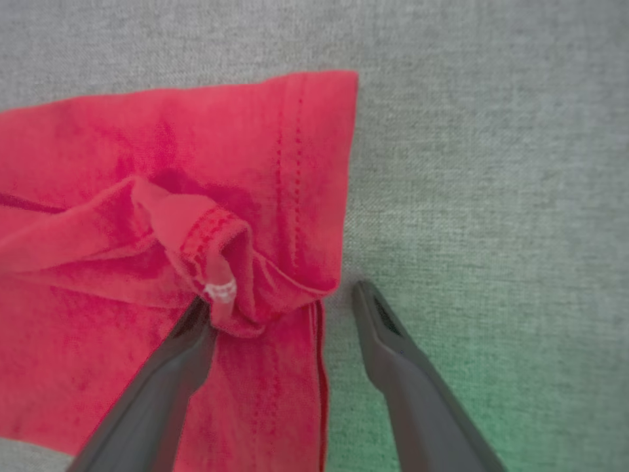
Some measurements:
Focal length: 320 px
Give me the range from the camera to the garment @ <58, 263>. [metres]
That's 0.095 m.
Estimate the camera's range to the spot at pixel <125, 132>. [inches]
About 3.8 in from the camera.
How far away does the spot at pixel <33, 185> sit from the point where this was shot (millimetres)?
I'd say 99 mm.
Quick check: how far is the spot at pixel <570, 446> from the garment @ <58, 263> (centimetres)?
It's about 15.7 cm.
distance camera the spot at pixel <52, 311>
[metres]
About 0.101 m.
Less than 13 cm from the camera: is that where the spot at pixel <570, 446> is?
Yes
